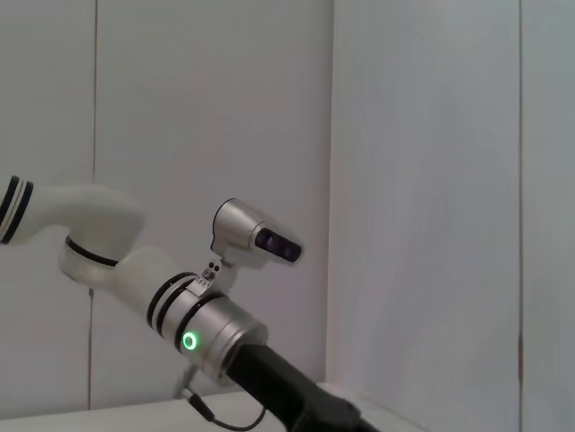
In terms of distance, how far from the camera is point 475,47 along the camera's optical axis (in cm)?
64.6

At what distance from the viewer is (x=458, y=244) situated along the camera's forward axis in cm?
66.4

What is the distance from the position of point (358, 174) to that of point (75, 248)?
0.488 metres

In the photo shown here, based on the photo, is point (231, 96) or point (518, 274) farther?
point (231, 96)

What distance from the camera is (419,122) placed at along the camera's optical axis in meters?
0.728

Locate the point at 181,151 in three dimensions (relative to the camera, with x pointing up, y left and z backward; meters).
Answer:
(0.096, 0.164, -0.793)

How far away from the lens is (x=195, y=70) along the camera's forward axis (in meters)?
0.800

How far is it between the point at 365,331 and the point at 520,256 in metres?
0.304

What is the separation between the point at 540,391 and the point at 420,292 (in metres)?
0.195

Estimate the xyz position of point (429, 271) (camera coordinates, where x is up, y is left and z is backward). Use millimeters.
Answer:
(-70, -175, -707)

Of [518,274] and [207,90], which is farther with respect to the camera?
[207,90]

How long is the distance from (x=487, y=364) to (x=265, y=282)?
1.176ft

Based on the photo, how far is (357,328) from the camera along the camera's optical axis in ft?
2.760

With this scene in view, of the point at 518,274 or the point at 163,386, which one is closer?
the point at 518,274

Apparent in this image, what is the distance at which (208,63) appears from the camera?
2.655 ft

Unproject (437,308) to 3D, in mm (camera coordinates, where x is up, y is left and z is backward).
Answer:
(-115, -182, -695)

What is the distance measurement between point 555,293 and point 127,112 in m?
0.580

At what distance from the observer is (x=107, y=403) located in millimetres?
746

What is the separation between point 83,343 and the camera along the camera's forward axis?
73.1 cm

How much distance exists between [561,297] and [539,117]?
18.5 centimetres

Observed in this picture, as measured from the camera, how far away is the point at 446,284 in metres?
0.680
